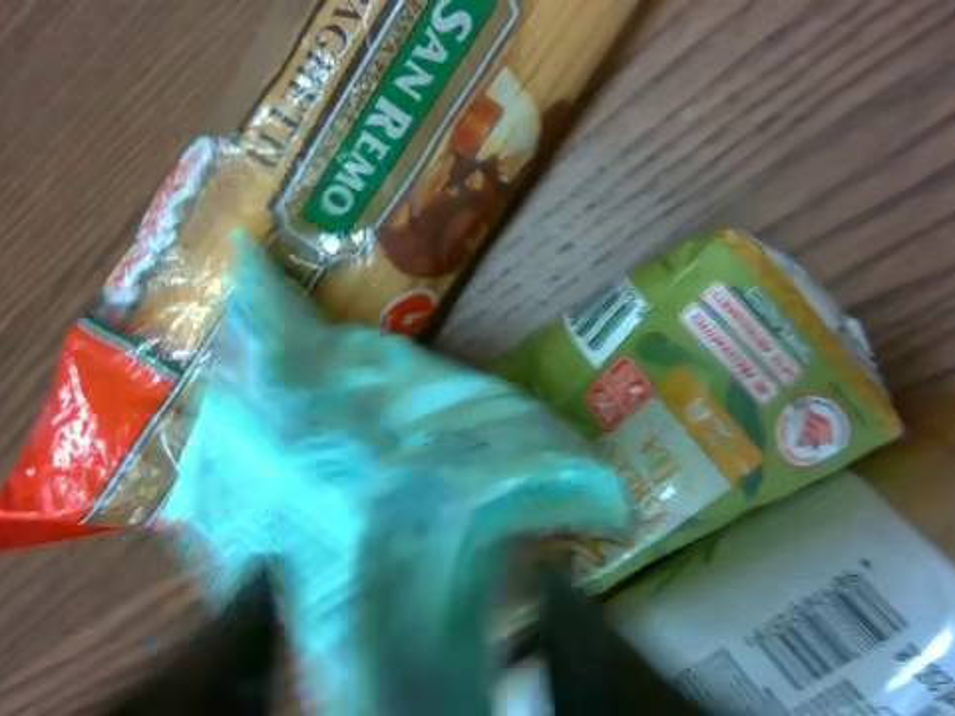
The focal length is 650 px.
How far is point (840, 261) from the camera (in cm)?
16.1
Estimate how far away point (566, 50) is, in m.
0.15
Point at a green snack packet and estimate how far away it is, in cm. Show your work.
Location: (705, 368)
Edge pixels: (629, 279), (746, 509)
Span in pixels = sqrt((746 - 629)^2 + (509 - 279)^2) = 258 px
True span: about 5.5 cm
Depth = focal length * true span / span in pixels = 650 * 5.5 / 258 = 13.9 cm
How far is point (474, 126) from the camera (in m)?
0.15
